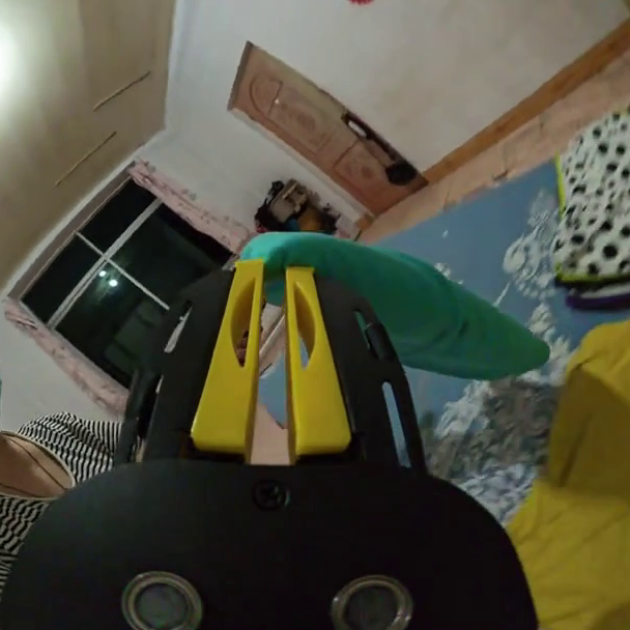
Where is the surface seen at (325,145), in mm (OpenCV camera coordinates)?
(208, -2323, 3612)

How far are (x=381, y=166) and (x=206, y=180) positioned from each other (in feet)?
10.547

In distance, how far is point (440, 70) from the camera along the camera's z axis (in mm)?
1989

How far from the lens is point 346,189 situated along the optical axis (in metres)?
4.198

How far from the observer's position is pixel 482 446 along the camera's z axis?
55.7 centimetres

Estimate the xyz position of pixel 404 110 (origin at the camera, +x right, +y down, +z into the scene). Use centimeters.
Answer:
(104.4, -212.9, 257.8)

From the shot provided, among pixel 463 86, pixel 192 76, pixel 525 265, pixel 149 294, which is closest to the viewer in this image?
pixel 525 265

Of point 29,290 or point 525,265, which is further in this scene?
point 29,290

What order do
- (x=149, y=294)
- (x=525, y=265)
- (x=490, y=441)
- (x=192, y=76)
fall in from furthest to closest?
(x=149, y=294), (x=192, y=76), (x=525, y=265), (x=490, y=441)

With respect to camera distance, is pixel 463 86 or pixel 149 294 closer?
pixel 463 86

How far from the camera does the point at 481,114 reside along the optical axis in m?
2.171

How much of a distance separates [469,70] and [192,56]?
3.698 meters

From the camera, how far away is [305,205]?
4602 millimetres

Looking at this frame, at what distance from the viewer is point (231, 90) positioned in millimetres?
3270

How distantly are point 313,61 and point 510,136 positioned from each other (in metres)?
2.229

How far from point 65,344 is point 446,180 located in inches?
239.46

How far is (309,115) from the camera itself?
10.663ft

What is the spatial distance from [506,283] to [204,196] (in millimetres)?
5163

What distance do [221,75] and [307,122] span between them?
1.471m

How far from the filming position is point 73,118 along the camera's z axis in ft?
7.622

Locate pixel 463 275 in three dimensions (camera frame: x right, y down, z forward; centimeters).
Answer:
(52.2, -12.4, 95.1)

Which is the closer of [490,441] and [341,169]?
[490,441]

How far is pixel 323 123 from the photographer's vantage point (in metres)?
3.289
